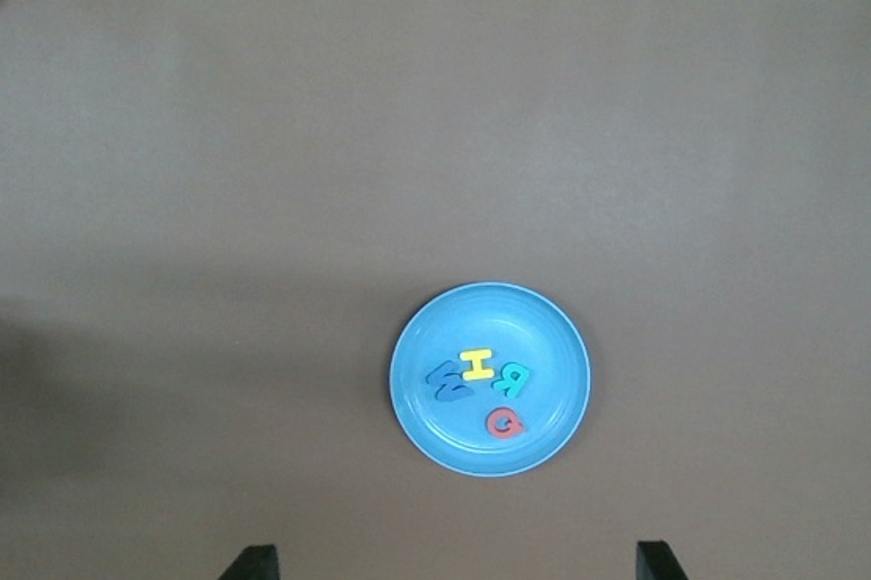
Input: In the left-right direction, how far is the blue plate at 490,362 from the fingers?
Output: 0.6 cm to the right
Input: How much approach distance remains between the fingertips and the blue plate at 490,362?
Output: 44.6 cm
